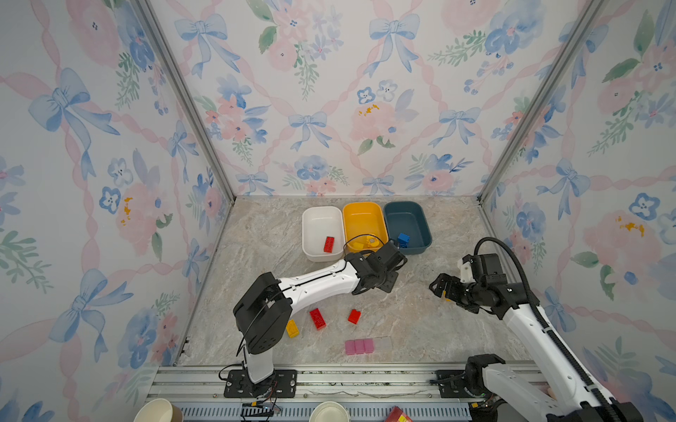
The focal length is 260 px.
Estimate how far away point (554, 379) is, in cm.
44.5
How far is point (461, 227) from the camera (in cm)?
112.5
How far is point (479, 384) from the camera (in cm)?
66.4
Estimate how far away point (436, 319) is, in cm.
88.0
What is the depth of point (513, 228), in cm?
105.9
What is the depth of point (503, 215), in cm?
111.7
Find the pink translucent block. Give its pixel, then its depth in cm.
(383, 344), 82.3 cm
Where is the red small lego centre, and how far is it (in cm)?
(354, 315), 88.1 cm
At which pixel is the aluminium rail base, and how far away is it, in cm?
(429, 385), 76.7 cm
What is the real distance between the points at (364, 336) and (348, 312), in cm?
9.1
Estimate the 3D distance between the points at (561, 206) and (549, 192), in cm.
6.8
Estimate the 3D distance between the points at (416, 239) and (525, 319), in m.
0.574
